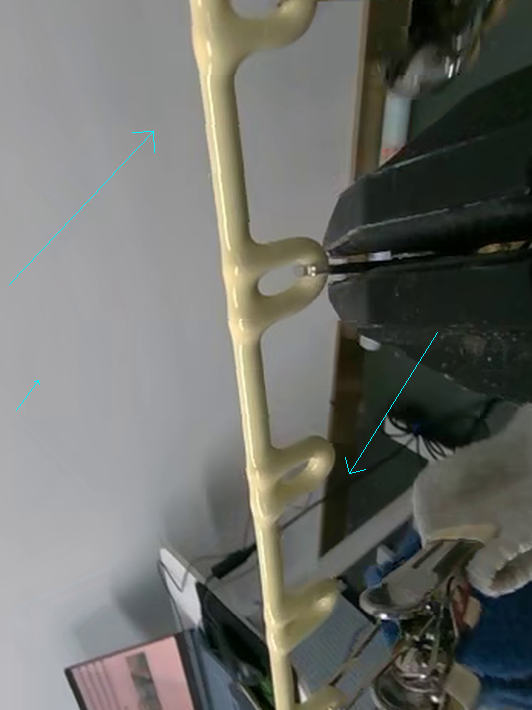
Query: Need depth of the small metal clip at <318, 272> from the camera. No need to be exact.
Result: 101mm.
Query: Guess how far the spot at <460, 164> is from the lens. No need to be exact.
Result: 64mm.
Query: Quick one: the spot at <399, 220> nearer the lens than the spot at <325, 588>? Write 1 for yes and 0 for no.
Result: 1
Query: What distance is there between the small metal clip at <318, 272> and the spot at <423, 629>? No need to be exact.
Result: 95mm.
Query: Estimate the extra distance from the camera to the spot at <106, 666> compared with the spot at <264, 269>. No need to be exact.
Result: 986mm.
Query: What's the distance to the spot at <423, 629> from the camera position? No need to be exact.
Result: 145mm.
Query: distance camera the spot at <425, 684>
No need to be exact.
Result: 144mm.
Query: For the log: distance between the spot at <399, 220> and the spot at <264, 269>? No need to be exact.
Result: 32mm.
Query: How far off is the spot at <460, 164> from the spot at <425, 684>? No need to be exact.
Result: 128mm.
